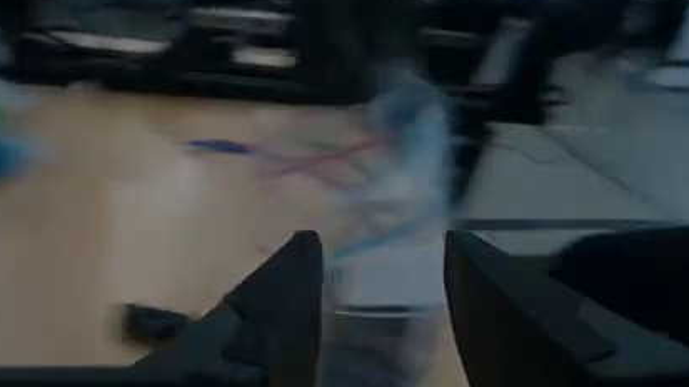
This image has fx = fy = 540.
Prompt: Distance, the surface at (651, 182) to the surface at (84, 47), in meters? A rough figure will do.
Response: roughly 2.60 meters

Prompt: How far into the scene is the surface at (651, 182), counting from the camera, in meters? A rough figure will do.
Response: Around 2.52 meters.

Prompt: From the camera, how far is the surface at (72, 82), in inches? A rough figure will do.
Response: It's about 21 inches away.

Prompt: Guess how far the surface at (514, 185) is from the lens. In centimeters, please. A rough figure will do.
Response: The camera is 223 centimeters from the surface at (514, 185).

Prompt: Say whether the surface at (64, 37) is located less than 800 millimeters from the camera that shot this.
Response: Yes.

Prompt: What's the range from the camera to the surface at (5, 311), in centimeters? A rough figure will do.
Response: I'd estimate 27 centimeters.

